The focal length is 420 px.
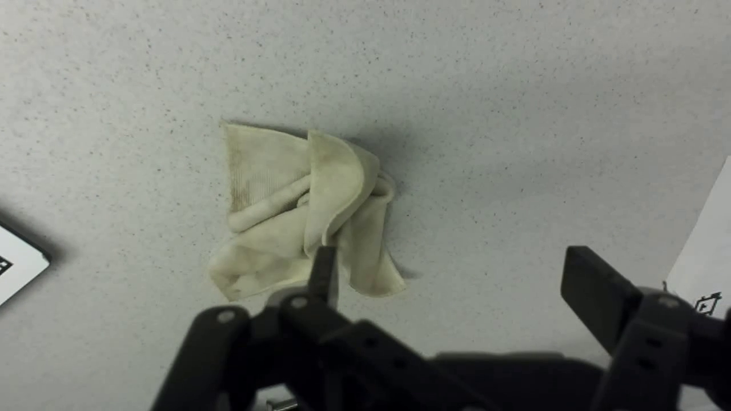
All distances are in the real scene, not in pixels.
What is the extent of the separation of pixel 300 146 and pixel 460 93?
14.5 cm

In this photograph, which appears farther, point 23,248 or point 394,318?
point 394,318

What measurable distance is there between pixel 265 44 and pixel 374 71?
3.43 inches

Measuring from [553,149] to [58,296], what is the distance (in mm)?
492

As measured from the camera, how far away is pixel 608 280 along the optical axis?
5.10 inches

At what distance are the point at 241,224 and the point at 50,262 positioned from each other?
168 millimetres

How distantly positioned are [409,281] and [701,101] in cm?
34.2

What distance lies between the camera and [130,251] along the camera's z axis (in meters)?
0.383

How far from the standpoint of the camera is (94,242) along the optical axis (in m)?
0.371

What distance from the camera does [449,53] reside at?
0.344 m

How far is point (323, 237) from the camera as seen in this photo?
1.275 ft

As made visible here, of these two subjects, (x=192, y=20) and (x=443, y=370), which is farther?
(x=192, y=20)

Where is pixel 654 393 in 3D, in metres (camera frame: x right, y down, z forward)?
(0.051, 0.033, 0.075)

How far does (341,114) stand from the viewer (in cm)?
35.4

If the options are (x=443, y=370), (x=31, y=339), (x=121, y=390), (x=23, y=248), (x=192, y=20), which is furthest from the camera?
(x=121, y=390)

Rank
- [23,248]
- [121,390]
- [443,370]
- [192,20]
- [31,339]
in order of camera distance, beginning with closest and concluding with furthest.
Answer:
[443,370], [192,20], [23,248], [31,339], [121,390]

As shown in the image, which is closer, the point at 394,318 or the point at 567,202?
the point at 567,202

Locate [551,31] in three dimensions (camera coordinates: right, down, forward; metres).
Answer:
(0.153, -0.146, 0.349)

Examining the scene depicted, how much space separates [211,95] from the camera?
32.7cm

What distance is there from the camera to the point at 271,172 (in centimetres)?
36.1

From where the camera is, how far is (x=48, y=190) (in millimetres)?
340

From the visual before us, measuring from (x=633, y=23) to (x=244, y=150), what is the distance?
34.6 cm

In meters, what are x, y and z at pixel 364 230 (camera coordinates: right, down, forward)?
(-0.003, 0.024, 0.414)
